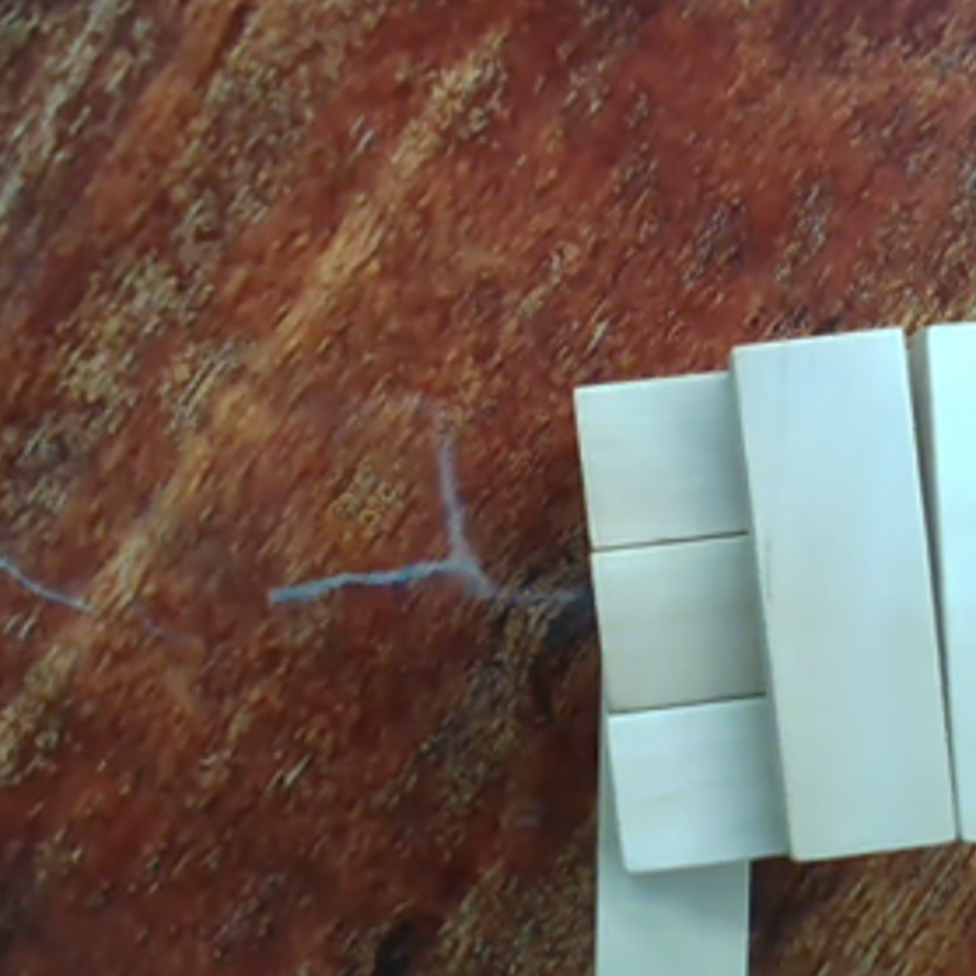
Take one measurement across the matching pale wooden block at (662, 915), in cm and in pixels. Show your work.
Physical size: about 2.4 cm
Endpoints: (595, 914), (745, 917)
Apparent size = sqrt((745 - 595)^2 + (917 - 914)^2) = 150 px
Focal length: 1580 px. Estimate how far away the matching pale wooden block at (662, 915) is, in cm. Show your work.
Distance from the camera = focal length * physical size / apparent size = 1580 * 2.4 / 150 = 25.3 cm
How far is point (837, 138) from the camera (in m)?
0.331
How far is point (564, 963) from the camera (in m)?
0.332
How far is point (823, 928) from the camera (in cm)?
33.4
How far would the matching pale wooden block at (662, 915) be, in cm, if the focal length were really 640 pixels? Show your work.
Distance from the camera = focal length * physical size / apparent size = 640 * 2.4 / 150 = 10.2 cm
